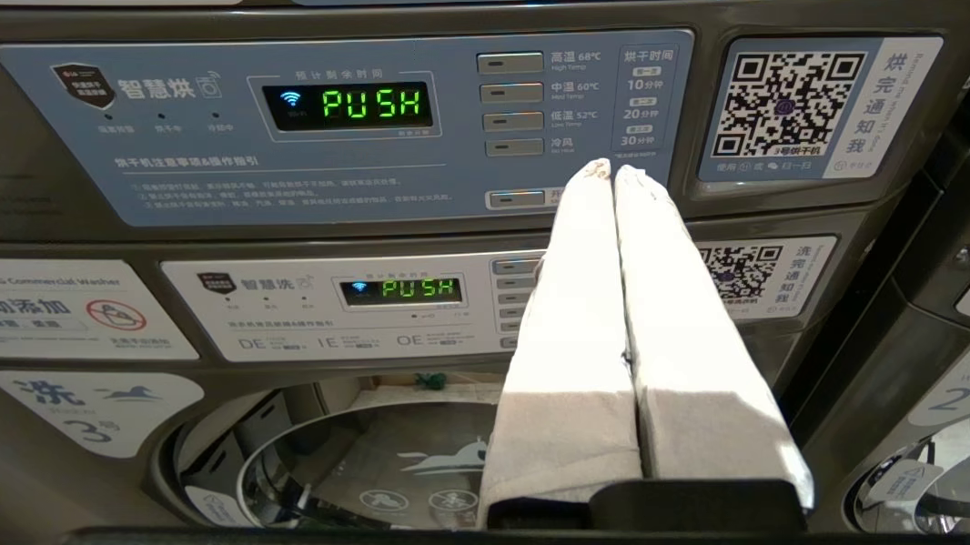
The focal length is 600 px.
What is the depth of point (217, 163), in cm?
27.9
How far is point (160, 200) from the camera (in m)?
0.296
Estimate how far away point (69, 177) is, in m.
0.284
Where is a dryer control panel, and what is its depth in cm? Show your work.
Pixel: (338, 118)
Opposite edges: (59, 136), (677, 122)
Span in pixels = √((677 - 59)² + (136 - 122)²) = 618 px
Physical span ≈ 27.9 cm
Distance = focal length × physical span / span in pixels = 600 × 27.9 / 618 = 27.1 cm
